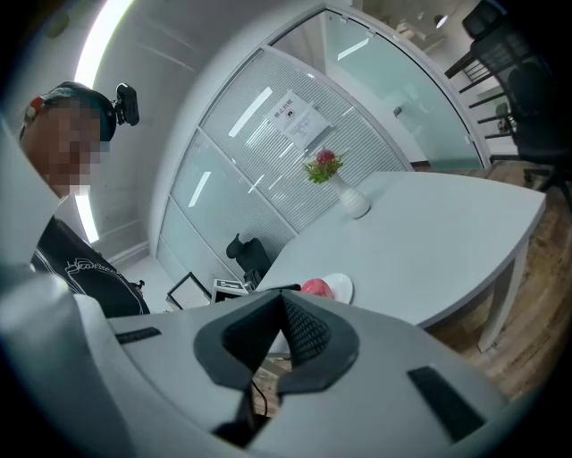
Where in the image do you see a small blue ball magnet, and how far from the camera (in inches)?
I can't tell, because I don't see any small blue ball magnet.

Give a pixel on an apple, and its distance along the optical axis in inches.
(x=315, y=287), 11 in

